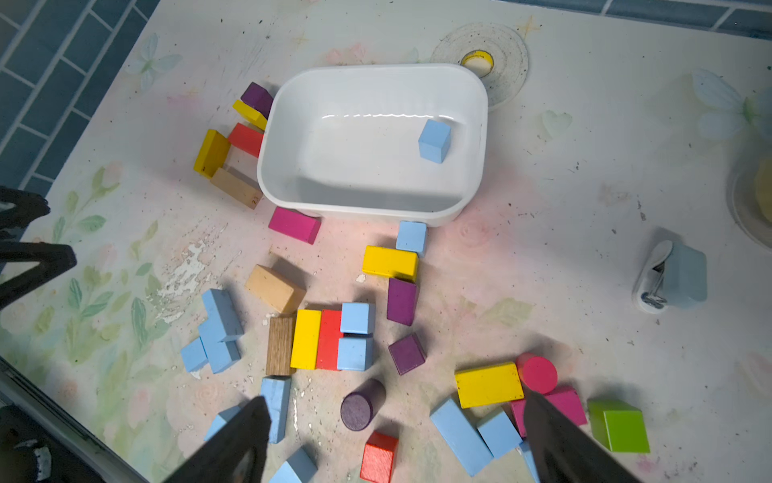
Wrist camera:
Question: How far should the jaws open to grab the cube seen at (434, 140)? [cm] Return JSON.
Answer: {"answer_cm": 3.6}

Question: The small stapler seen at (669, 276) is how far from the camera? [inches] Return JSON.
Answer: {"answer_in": 9.5}

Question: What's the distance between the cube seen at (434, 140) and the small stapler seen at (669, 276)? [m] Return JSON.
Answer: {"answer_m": 0.251}

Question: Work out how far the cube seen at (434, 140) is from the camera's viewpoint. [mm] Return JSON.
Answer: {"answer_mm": 312}

